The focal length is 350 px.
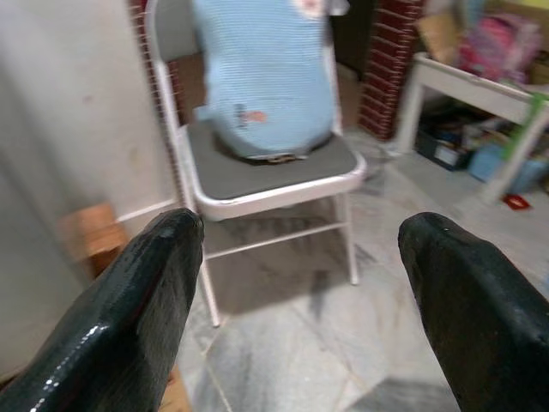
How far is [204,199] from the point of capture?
2.373 feet

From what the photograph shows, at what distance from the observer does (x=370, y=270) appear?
42.87 inches

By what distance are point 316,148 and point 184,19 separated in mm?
425

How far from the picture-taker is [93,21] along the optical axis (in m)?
0.817

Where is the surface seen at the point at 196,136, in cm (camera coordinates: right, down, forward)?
(-19.5, -17.3, 89.4)

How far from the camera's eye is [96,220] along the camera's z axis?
97.8cm

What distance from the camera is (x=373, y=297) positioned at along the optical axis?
101.7 centimetres

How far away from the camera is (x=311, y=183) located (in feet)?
2.478

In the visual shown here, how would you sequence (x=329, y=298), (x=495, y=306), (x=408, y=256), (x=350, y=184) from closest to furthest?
(x=495, y=306)
(x=408, y=256)
(x=350, y=184)
(x=329, y=298)

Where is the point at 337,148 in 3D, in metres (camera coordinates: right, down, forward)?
(0.159, -0.131, 0.836)

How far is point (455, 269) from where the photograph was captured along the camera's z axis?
7.3 centimetres

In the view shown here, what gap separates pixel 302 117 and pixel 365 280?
1.819 feet

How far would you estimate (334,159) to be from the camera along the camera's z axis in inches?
31.78

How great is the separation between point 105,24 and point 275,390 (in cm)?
97.0

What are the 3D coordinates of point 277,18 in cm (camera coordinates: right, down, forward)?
(1.4, -41.2, 77.0)

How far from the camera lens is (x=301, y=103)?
800 millimetres

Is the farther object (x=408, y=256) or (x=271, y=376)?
(x=271, y=376)

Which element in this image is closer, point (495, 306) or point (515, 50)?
point (495, 306)

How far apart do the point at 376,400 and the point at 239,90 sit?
786 millimetres

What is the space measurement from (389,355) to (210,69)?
832 millimetres

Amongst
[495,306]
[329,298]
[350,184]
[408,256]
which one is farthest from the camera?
[329,298]

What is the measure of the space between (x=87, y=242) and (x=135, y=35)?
0.543 m

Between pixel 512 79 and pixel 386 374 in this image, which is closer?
pixel 386 374
